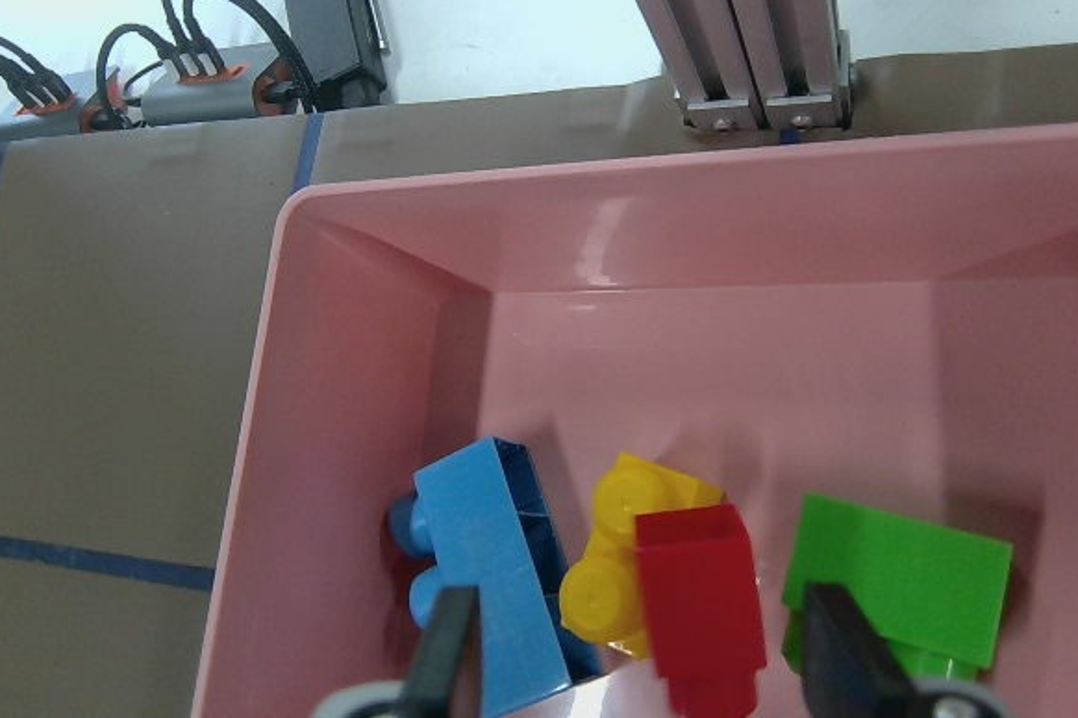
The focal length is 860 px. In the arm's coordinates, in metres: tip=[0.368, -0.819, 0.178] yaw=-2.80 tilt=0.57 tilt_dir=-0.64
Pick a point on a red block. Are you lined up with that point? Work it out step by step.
Red block: at (697, 581)
Going straight down, the gripper lands at: (724, 628)
Offset right in the picture ≈ -0.005 m
Offset up in the picture ≈ 0.012 m
Picture right, in the arm's axes = (cos(yaw), sin(yaw)) = (cos(-2.80), sin(-2.80)) = (-0.942, -0.335)
Picture up, in the arm's axes = (-sin(yaw), cos(yaw)) = (0.335, -0.942)
Move = offset right × picture right + offset up × picture up = -0.005 × (-0.942, -0.335) + 0.012 × (0.335, -0.942) = (0.009, -0.010) m
Goal = tip + move = (0.368, -0.819) + (0.009, -0.010) = (0.377, -0.829) m
Distance to move = √(0.009² + (-0.010)²) = 0.013 m
Lined up (within 0.02 m)? 0.013 < 0.02, so yes
